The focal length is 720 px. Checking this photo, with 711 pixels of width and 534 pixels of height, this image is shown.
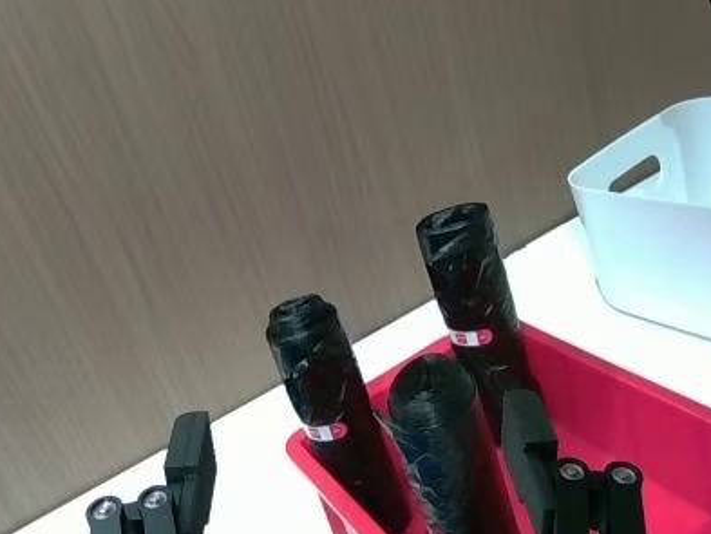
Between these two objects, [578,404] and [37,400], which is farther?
[37,400]

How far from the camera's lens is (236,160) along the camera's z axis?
0.56m

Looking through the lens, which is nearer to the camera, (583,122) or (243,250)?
(243,250)

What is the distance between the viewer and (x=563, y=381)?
0.46 m

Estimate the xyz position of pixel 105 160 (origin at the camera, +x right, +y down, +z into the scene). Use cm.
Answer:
(-18.3, -7.8, 51.1)

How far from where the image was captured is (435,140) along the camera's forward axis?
0.64m

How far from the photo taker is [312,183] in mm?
597

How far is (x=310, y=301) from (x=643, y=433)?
0.20 meters

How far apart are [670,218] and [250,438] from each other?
355 mm

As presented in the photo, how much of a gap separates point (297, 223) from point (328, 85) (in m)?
0.12

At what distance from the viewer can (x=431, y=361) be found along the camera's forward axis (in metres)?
0.31

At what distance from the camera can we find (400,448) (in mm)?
302

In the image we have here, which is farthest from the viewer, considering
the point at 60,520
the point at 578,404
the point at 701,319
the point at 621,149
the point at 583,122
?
the point at 583,122

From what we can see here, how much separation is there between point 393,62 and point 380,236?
154 mm

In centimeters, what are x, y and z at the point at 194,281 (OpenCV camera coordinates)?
(-12.9, 1.1, 57.1)

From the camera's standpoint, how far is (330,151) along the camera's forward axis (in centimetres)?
59.6

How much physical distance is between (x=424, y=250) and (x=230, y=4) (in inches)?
9.77

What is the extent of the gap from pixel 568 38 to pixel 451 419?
0.51m

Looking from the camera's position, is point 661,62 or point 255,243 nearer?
point 255,243

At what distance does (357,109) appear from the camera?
59.7 cm

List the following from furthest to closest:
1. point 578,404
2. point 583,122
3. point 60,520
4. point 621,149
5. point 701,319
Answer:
1. point 583,122
2. point 621,149
3. point 60,520
4. point 701,319
5. point 578,404

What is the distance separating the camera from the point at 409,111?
24.48 inches

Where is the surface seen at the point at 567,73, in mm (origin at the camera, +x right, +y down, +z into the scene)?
(209, -191, 694)
